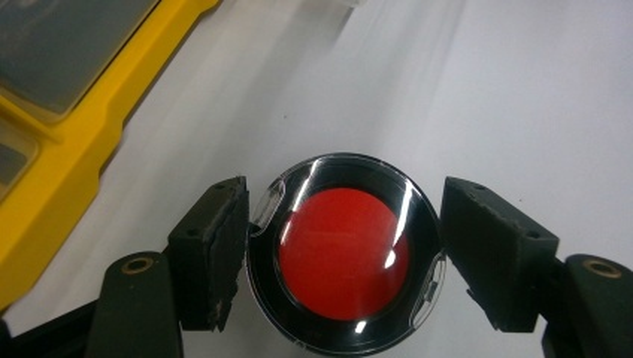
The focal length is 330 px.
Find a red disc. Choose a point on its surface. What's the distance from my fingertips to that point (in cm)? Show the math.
Where the fingertips would meet: pixel (344, 200), depth: about 11.4 cm
Red disc: pixel (344, 254), depth: about 8.7 cm
Ahead = object depth - fingertip depth = 8.7 - 11.4 = -2.7 cm
Right of the fingertips: about -0.2 cm
Down from the fingertips: about 1.3 cm
Total distance = sqrt(ahead^2 + right^2 + down^2) = sqrt((-2.7)^2 + (-0.2)^2 + 1.3^2) = 3.0 cm
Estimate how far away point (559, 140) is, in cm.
17.9
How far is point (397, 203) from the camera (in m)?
0.091
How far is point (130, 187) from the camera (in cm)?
15.7
